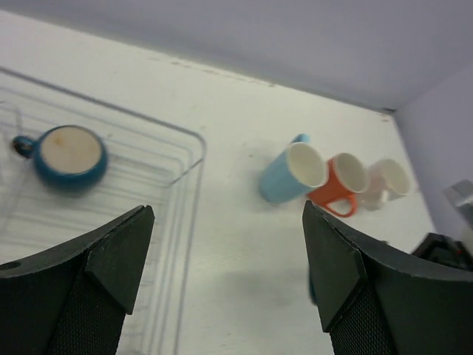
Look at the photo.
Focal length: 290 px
Input: if the hand moves 5 in straight ahead, does it still fall short of the dish rack seen at (157, 155)
Return a boolean.
Output: True
Input: How far to go forward till I'm level with the blue mug seen at (69, 155), in inches?
Output: About 6.4 in.
Input: If we only count the gripper's forward direction, how far is the orange mug seen at (342, 185) from the fingertips, in inches?
Output: About 9.8 in.
Input: How deep is the light blue cup seen at (281, 180) relative to the fingertips, in the gripper's pointing direction, in inches?
Output: About 9.1 in.
Input: Right or left: which way to slide the gripper toward the light blue cup seen at (281, 180)?
Output: Right.
Input: Estimate how far the orange mug seen at (342, 185) sits to the left or right of the gripper tips. [inches]
Output: 7.4 in to the right.
